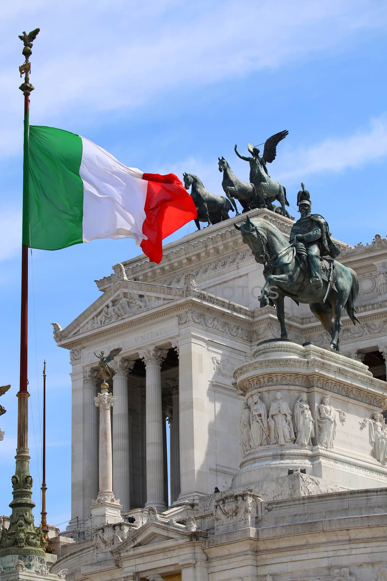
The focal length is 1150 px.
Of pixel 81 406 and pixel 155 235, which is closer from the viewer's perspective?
pixel 155 235

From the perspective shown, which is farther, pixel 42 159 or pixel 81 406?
pixel 81 406

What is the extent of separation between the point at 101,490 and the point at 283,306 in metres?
10.9

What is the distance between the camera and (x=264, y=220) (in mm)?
39062

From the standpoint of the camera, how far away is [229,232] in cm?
6153

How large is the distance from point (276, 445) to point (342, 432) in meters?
2.74

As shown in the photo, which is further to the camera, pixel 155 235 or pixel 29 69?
pixel 155 235

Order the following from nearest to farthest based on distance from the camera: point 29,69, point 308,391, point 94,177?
point 29,69 → point 94,177 → point 308,391

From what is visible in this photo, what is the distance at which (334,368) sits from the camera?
1453 inches

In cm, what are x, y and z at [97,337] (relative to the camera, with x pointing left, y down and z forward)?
(491, 239, 5825)

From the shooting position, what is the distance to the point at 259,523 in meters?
31.2

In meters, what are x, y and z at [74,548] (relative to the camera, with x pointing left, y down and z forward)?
(4.71, 10.22, 45.44)

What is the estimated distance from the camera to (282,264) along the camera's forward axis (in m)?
37.7

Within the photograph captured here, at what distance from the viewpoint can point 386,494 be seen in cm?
3003

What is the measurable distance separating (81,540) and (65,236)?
25364 mm

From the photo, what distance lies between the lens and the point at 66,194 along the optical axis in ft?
93.2

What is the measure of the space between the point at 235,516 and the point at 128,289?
1052 inches

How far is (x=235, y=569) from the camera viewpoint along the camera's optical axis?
30969mm

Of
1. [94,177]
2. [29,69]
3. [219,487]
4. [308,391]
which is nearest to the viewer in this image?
[29,69]

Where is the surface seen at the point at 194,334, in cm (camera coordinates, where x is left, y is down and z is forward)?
(-5, 209, 5400)

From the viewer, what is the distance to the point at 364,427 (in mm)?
38062

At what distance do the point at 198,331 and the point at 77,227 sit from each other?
86.6ft

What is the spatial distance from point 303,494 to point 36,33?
1545 centimetres
